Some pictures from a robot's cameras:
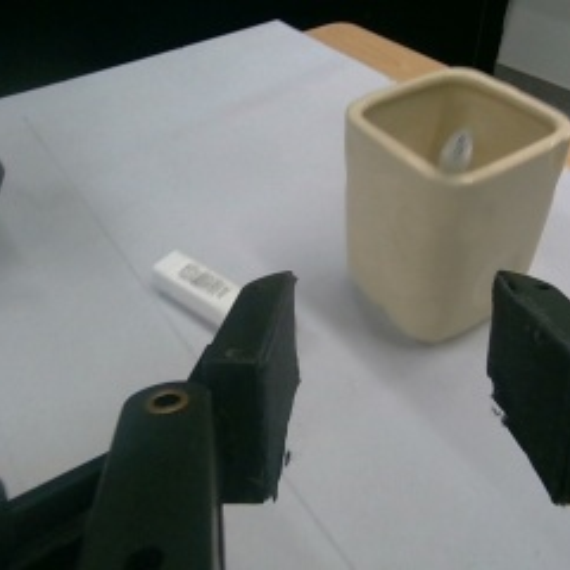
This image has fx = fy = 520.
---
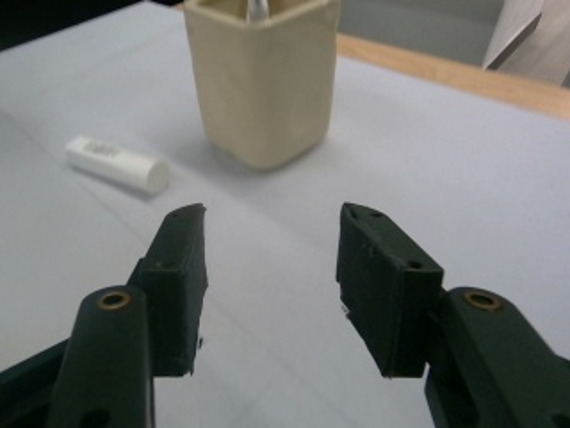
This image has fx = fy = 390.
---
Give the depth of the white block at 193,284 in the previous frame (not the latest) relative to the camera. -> 278 mm
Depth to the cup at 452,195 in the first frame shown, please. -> 197 mm
